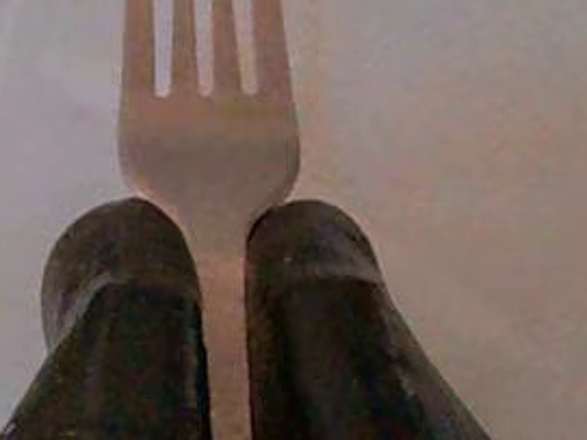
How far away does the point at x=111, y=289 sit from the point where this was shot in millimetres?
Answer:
74 millimeters
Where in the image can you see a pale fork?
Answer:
x=211, y=141
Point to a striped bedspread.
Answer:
no striped bedspread visible
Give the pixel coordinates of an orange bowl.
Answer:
not in this picture
